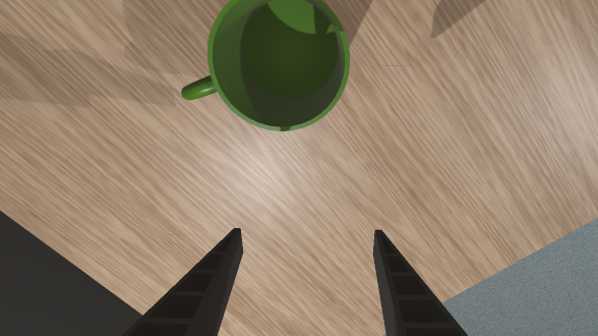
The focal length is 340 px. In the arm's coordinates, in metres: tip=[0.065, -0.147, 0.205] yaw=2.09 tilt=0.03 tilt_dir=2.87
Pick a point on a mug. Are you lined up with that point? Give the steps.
Mug: at (275, 58)
Spot straight below the gripper: (312, 140)
Offset right in the picture ≈ -0.031 m
Offset up in the picture ≈ 0.075 m
Picture right, in the arm's axes = (cos(yaw), sin(yaw)) = (cos(2.09), sin(2.09)) = (-0.496, 0.868)
Picture up, in the arm's axes = (-sin(yaw), cos(yaw)) = (-0.868, -0.496)
Move = offset right * picture right + offset up * picture up = -0.031 * (-0.496, 0.868) + 0.075 * (-0.868, -0.496) = (-0.050, -0.064) m
Target = tip + move = (0.065, -0.147) + (-0.050, -0.064) = (0.015, -0.211) m
Length of the move = sqrt((-0.050)^2 + (-0.064)^2) = 0.081 m
Lined up (within 0.02 m)? 0.081 >= 0.02, so no
